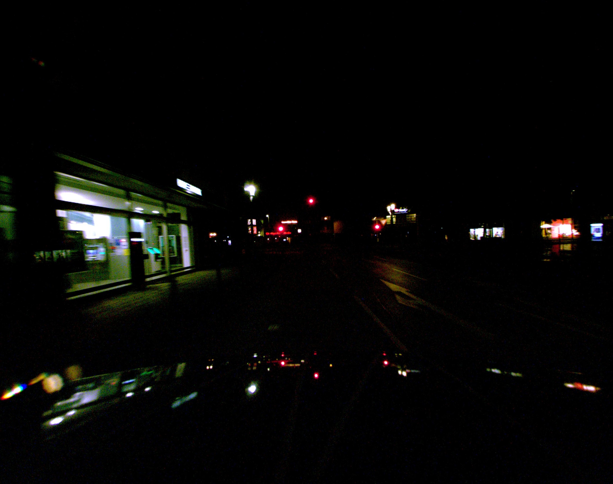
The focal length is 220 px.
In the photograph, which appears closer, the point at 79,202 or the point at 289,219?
the point at 79,202

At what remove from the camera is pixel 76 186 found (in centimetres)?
620

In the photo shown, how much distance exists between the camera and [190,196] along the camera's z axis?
28.0ft

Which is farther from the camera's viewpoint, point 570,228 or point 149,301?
point 570,228

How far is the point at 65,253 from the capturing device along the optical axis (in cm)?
580

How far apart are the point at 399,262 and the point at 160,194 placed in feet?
42.3

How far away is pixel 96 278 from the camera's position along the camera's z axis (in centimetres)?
947

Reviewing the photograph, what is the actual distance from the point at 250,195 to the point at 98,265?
24.5 ft

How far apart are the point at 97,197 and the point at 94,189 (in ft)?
2.05

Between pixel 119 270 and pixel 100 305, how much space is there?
511 centimetres

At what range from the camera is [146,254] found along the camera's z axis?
8481 mm

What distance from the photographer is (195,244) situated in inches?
469

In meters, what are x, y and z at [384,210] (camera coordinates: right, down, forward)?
(17.30, -7.61, 48.50)

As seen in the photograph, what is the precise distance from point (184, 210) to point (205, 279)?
14.5 feet

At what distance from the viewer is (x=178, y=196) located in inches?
306

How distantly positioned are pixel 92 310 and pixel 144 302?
111cm

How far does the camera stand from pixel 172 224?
32.6 ft

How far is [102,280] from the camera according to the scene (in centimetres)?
976

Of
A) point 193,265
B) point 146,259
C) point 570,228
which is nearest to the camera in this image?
point 146,259

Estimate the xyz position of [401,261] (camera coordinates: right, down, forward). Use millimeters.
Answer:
(6195, 1151, 14189)

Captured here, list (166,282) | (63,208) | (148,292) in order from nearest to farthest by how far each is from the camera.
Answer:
(63,208) → (148,292) → (166,282)

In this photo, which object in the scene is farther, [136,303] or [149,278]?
[149,278]

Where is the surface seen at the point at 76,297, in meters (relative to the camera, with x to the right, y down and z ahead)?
(-6.09, 1.41, 5.67)
